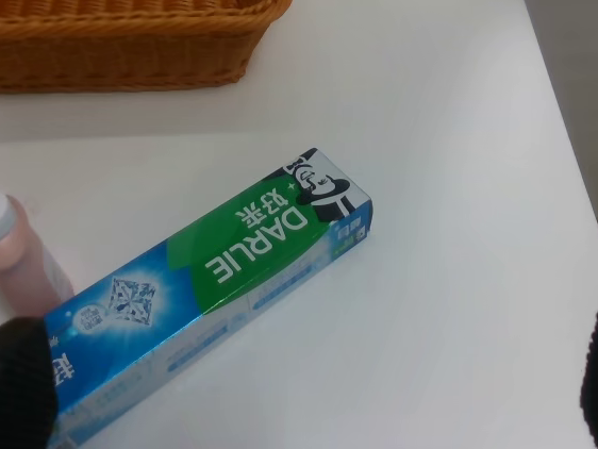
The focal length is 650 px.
Operator: When listing objects in order starting from the image's left edge, does the pink bottle at (13, 247) come before or after the gripper?
Robot: before
Operator: With the camera's leftward direction counted as positive, is the sideways correction the gripper needs to line up with the pink bottle at (13, 247) positive or negative?
Robot: positive
